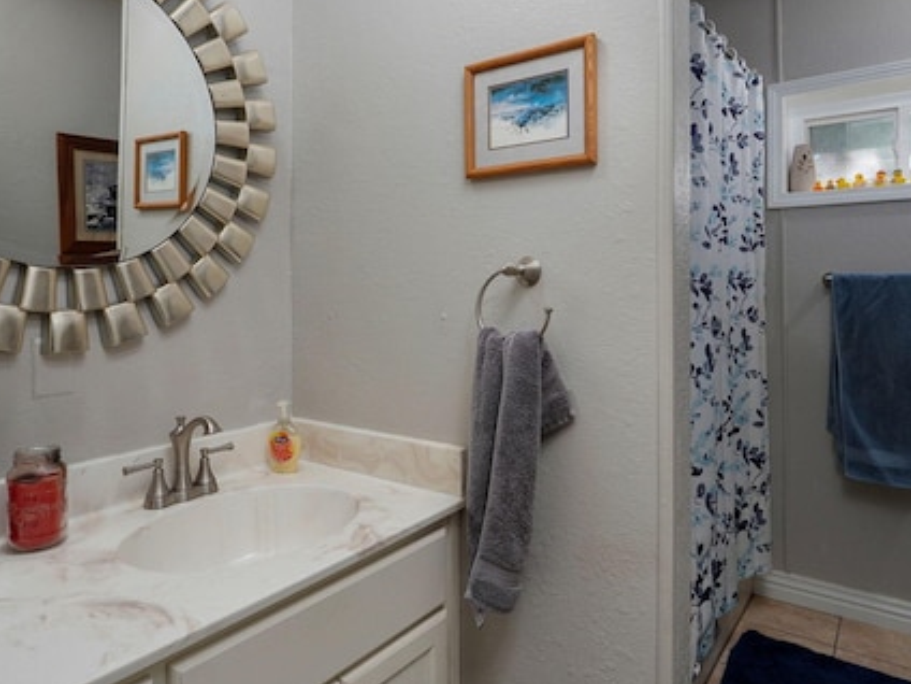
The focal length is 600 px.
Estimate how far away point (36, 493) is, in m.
1.061
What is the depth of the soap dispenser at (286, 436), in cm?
149.2
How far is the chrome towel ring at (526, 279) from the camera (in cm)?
124.2
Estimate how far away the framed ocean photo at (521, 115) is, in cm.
124.2
